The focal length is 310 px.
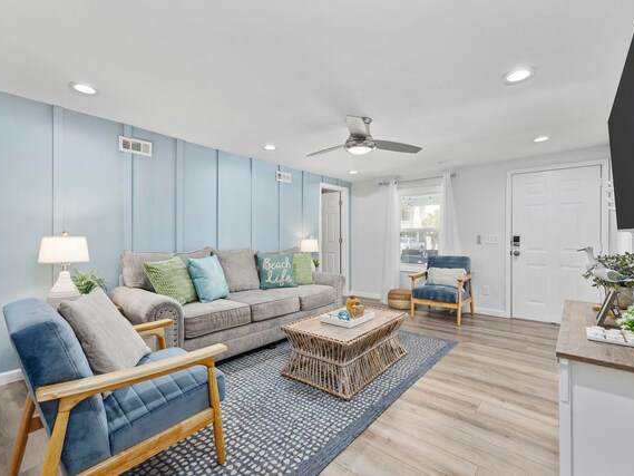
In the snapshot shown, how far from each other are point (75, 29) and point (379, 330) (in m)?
2.78

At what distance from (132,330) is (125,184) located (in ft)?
6.31

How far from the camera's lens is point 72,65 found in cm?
200

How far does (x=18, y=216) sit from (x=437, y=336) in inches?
167

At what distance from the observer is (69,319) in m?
1.36

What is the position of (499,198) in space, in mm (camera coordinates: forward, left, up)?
(4652, -2694, 578)

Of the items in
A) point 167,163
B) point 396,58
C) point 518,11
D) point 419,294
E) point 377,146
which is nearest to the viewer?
point 518,11

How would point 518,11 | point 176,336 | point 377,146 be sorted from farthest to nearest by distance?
point 377,146
point 176,336
point 518,11

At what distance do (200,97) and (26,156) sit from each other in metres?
1.52

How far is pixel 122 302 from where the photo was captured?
2.59 metres

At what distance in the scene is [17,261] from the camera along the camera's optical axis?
2471 millimetres

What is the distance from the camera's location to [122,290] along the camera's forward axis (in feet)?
9.06

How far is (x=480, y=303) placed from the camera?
15.9 ft

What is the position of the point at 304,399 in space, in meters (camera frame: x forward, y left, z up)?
(2.24, 0.09, -1.17)

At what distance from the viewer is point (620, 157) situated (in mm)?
1609

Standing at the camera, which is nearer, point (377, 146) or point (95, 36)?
point (95, 36)

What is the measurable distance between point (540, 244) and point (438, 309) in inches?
66.4

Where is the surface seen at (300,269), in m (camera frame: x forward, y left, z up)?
(4.18, 0.23, -0.42)

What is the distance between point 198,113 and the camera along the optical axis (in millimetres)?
2779

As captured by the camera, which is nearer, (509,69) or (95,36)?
(95,36)

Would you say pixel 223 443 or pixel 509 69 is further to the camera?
pixel 509 69

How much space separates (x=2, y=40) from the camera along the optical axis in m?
1.75

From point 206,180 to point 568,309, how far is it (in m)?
3.70
